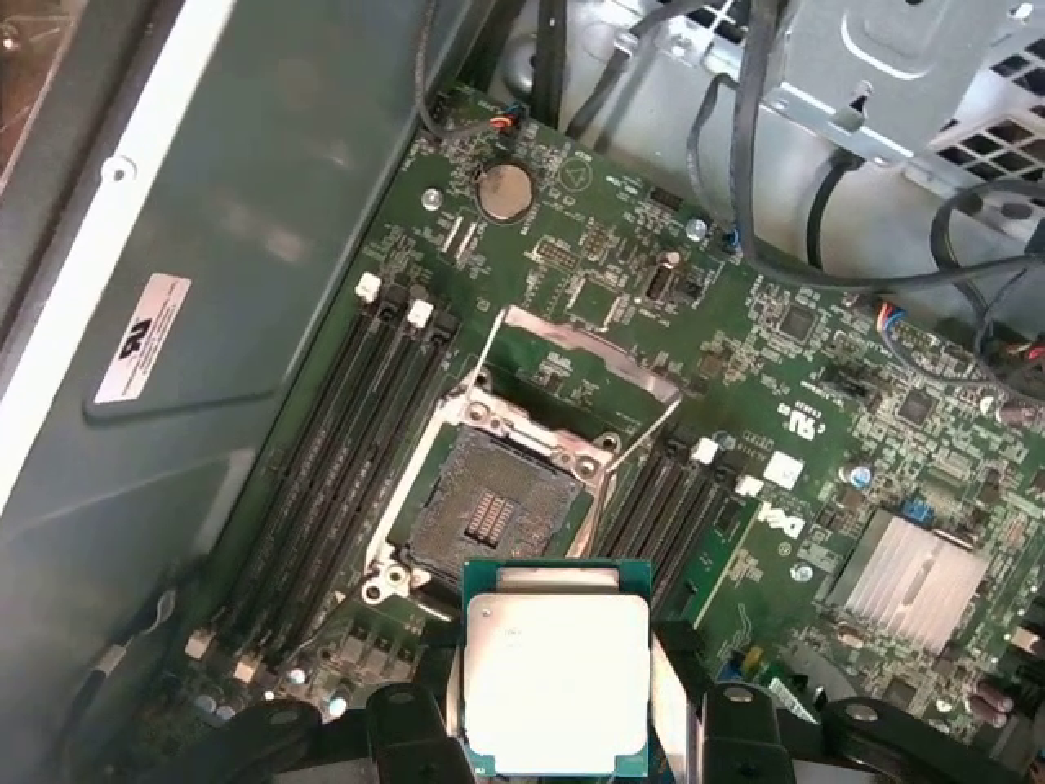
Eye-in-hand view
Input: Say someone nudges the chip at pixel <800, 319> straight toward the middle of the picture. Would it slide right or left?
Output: Left.
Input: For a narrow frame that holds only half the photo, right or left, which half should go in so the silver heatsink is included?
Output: Right.
